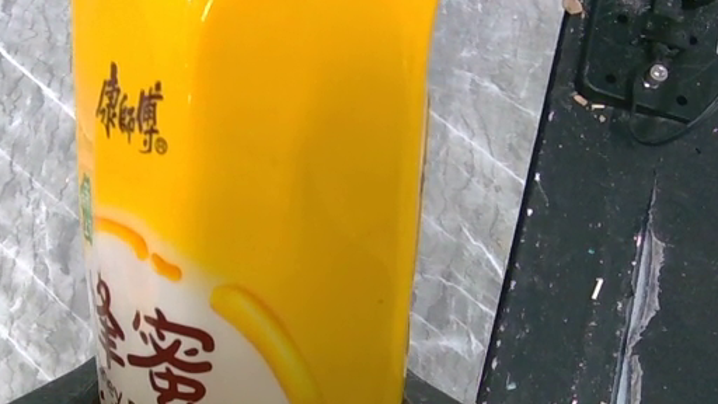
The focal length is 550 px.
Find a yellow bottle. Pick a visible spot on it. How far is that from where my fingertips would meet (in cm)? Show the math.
Where the fingertips would meet: pixel (256, 343), depth ~ 14.9 cm
Yellow bottle: pixel (250, 70), depth ~ 5.5 cm
Ahead = object depth - fingertip depth = 5.5 - 14.9 = -9.4 cm
Right of the fingertips ~ 0.3 cm
Down from the fingertips ~ -3.9 cm
Distance = sqrt(ahead**2 + right**2 + down**2) = sqrt((-9.4)**2 + 0.3**2 + (-3.9)**2) = 10.2 cm
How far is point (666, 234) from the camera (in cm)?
28.3
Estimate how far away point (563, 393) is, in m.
0.264
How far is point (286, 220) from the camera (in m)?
0.061
